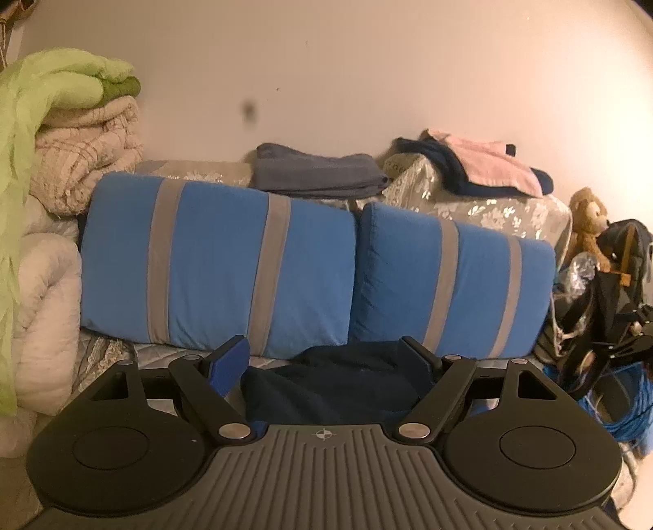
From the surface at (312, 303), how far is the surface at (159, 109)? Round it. Roughly 69cm.
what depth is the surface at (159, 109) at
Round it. Roughly 66cm.
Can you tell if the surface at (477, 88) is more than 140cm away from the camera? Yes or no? No.
